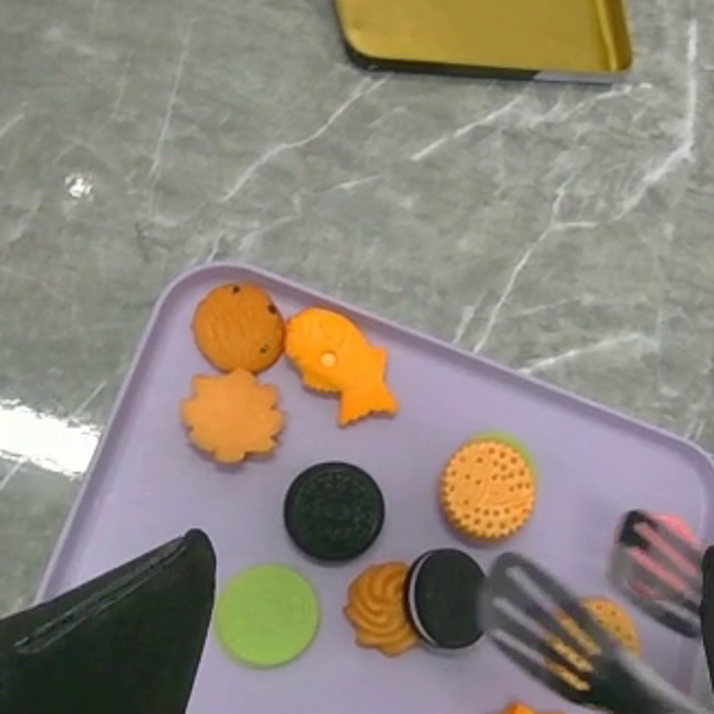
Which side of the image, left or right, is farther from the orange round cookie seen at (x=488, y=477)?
left
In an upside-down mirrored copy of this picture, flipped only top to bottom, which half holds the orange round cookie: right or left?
right
